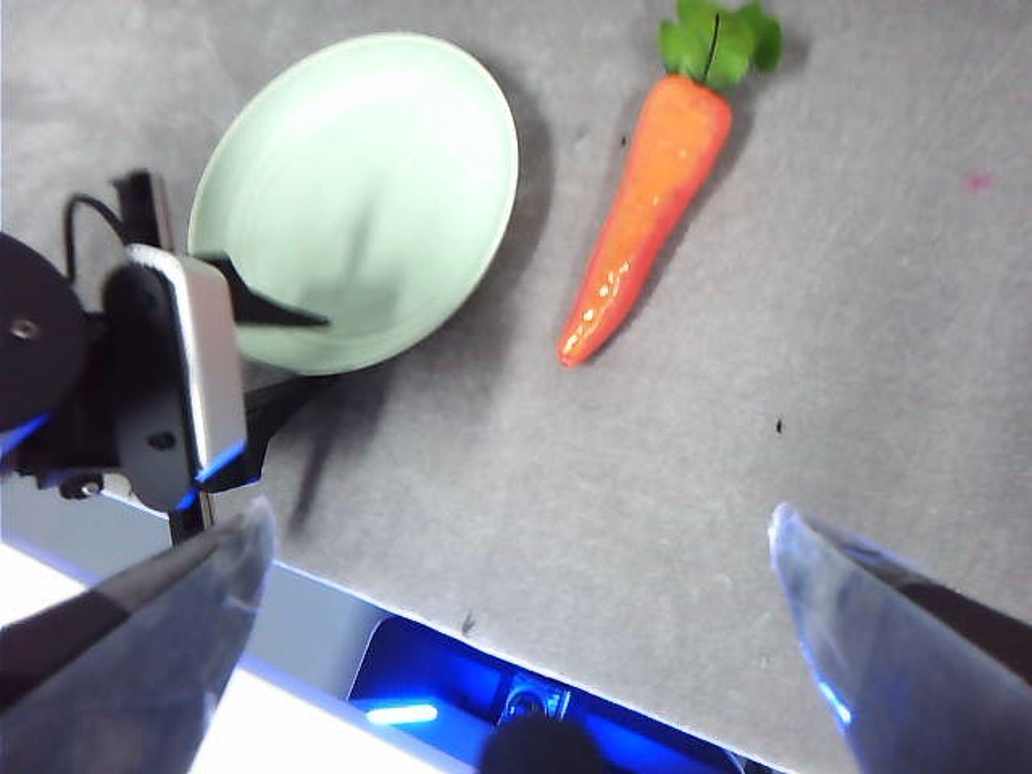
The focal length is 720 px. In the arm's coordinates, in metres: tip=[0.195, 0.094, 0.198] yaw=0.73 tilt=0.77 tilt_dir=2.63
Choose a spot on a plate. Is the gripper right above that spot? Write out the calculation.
Plate: pixel (357, 192)
Spot straight below the gripper: (661, 598)
Gap right in the image ≈ -0.159 m
Gap up in the image ≈ 0.223 m
Image right, in the arm's axes = (cos(yaw), sin(yaw)) = (cos(0.73), sin(0.73)) = (0.745, 0.667)
Image up, in the arm's axes = (-sin(yaw), cos(yaw)) = (-0.667, 0.745)
Move = gap right × image right + gap up × image up = -0.159 × (0.745, 0.667) + 0.223 × (-0.667, 0.745) = (-0.267, 0.060) m
Goal = tip + move = (0.195, 0.094) + (-0.267, 0.060) = (-0.072, 0.154) m
Length of the move = √((-0.267)² + 0.060²) = 0.274 m
Lined up (within 0.02 m)? 0.274 ≥ 0.02, so no
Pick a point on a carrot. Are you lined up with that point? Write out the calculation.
Carrot: pixel (682, 129)
Spot straight below the gripper: (661, 598)
Gap right in the image ≈ 0.025 m
Gap up in the image ≈ 0.196 m
Image right, in the arm's axes = (cos(yaw), sin(yaw)) = (cos(0.73), sin(0.73)) = (0.745, 0.667)
Image up, in the arm's axes = (-sin(yaw), cos(yaw)) = (-0.667, 0.745)
Move = gap right × image right + gap up × image up = 0.025 × (0.745, 0.667) + 0.196 × (-0.667, 0.745) = (-0.112, 0.163) m
Goal = tip + move = (0.195, 0.094) + (-0.112, 0.163) = (0.083, 0.257) m
Length of the move = √((-0.112)² + 0.163²) = 0.198 m
Lined up (within 0.02 m)? 0.198 ≥ 0.02, so no
